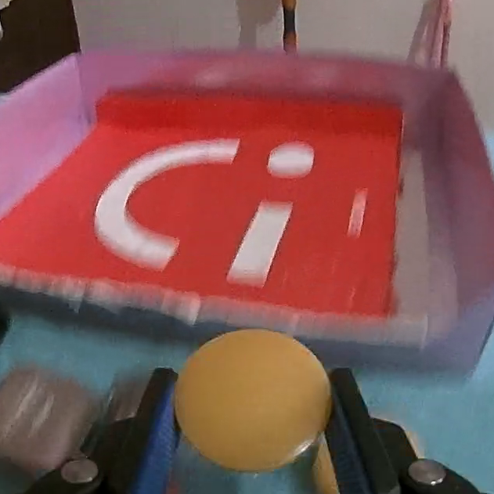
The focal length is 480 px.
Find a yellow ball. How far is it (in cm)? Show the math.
Pixel: (250, 394)
Edges: (200, 451), (304, 347)
Size in the image = √((304 − 200)² + (451 − 347)²) = 147 px
Physical size ≈ 3.6 cm
Depth = focal length × physical size / size in the image = 480 × 3.6 / 147 = 11.8 cm
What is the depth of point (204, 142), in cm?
36.2
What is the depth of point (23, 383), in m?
0.18
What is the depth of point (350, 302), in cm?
23.1
